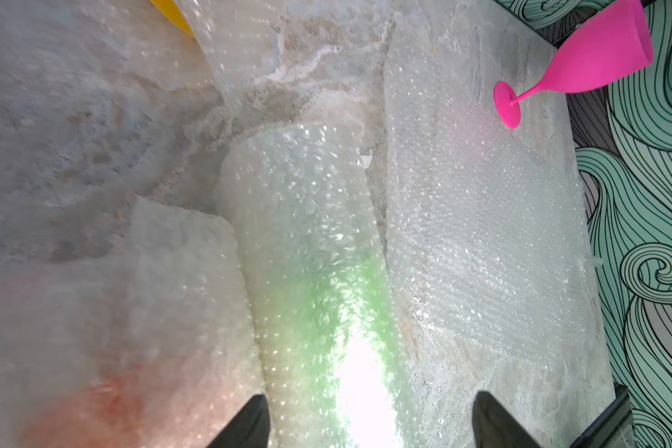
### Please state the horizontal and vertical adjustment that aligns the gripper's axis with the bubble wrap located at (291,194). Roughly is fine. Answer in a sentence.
I'd say 4 centimetres left and 4 centimetres up.

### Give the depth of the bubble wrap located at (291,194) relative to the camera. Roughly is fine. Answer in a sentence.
That's 15 centimetres.

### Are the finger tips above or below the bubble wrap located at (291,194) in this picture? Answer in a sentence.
In the picture, the finger tips are below the bubble wrap located at (291,194).

